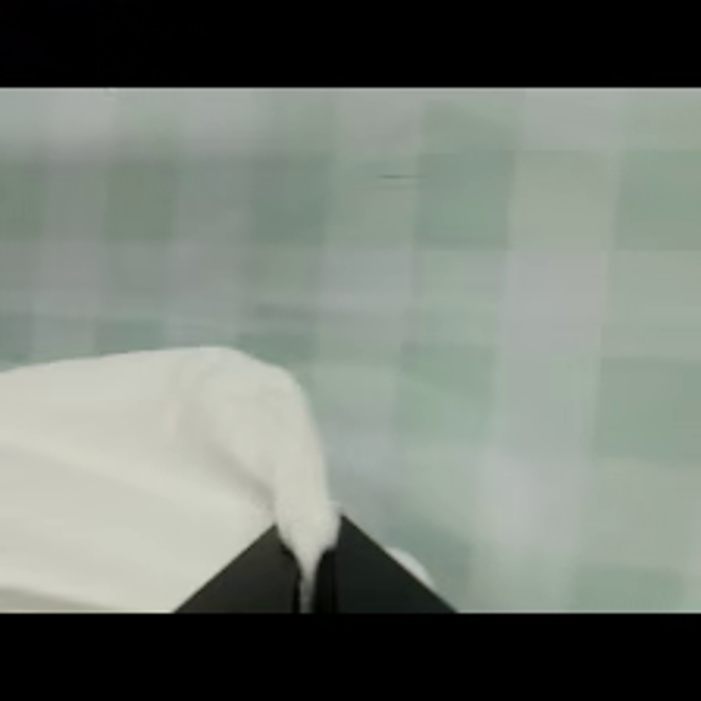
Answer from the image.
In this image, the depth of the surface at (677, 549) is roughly eleven inches.
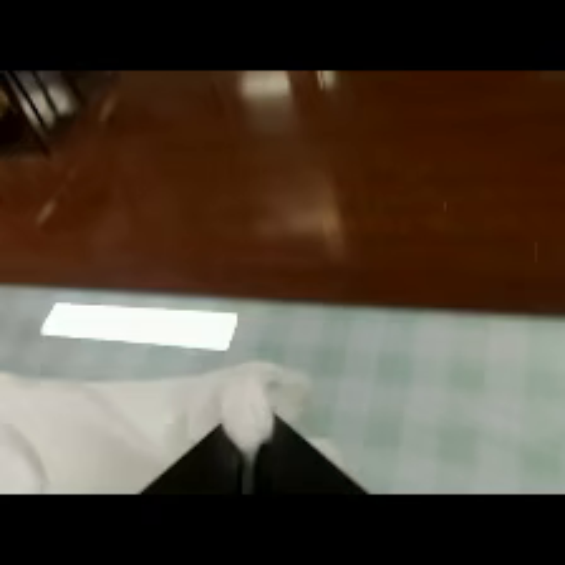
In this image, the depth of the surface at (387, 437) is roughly twenty-four inches.
